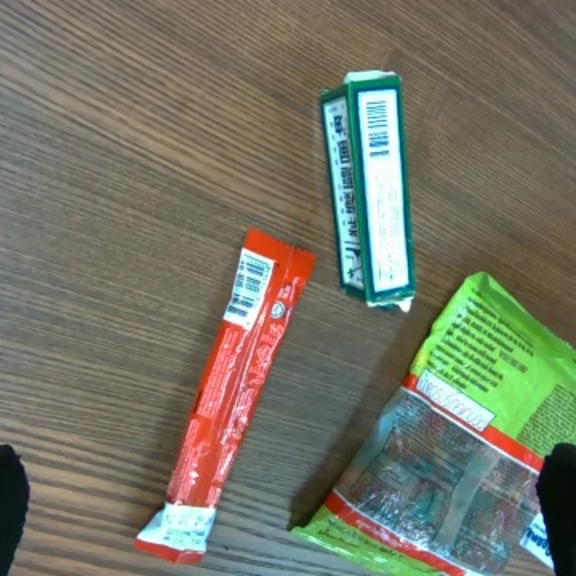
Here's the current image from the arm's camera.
Estimate how far the snack bag @ 276,264 sits to the left or right of the gripper tips. Answer: left 0.5 cm
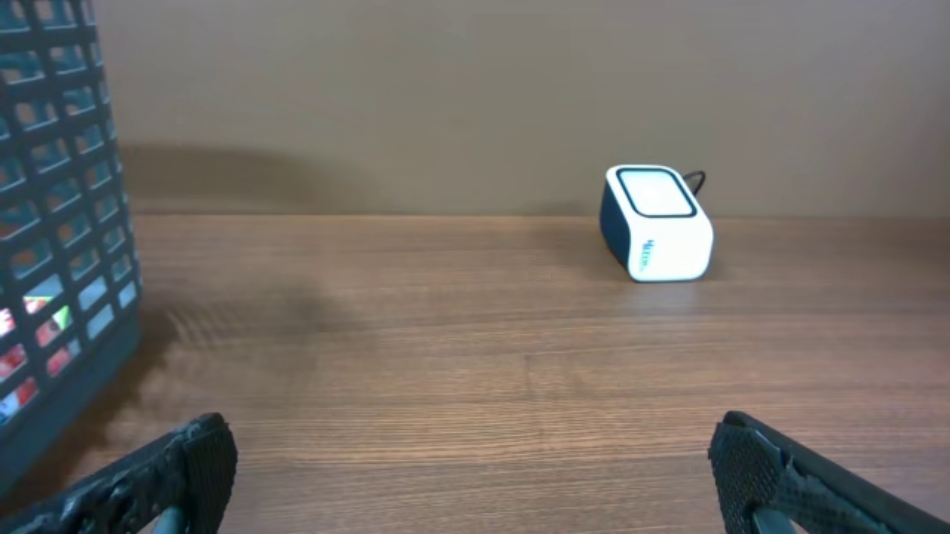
Estimate how far the basket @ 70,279 sits to the left or right of the gripper tips. Answer: left 24.8 cm
